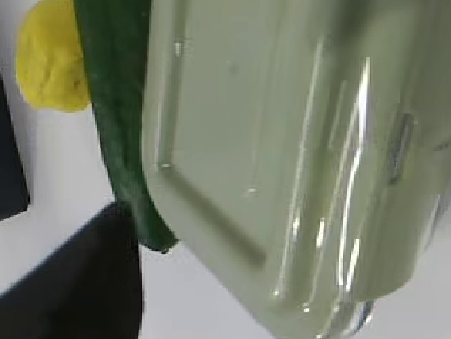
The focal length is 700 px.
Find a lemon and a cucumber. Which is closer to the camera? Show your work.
Lemon: at (53, 60), depth ≈ 33.7 cm
Cucumber: at (118, 12), depth ≈ 27.7 cm
Comparison: 27.7 < 33.7
Closer: cucumber
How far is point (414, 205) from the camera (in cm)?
16.2
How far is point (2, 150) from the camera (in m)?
0.49
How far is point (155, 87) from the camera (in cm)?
21.0
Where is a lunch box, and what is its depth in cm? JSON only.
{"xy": [310, 54], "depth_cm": 15.3}
